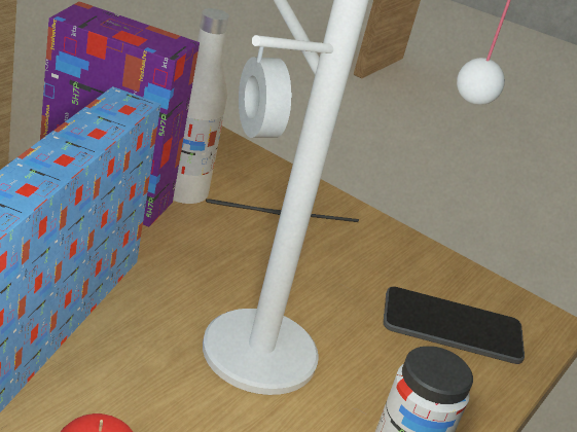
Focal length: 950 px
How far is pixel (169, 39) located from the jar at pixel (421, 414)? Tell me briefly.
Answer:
Roughly 0.476 metres in a straight line.
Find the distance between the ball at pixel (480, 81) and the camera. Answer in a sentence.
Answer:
The ball at pixel (480, 81) sits about 0.741 metres away.
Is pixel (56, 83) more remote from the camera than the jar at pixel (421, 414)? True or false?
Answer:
true
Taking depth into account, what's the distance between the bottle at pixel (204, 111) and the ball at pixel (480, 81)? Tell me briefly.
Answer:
About 0.410 metres, straight-line.
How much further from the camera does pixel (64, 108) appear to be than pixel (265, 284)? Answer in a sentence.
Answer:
The gap is 0.156 metres.
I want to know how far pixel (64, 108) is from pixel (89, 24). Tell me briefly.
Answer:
roughly 0.101 metres
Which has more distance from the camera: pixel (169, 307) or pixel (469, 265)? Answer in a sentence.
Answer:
Pixel (469, 265) is more distant.
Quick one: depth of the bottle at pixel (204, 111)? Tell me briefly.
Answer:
Somewhere near 1.071 metres.
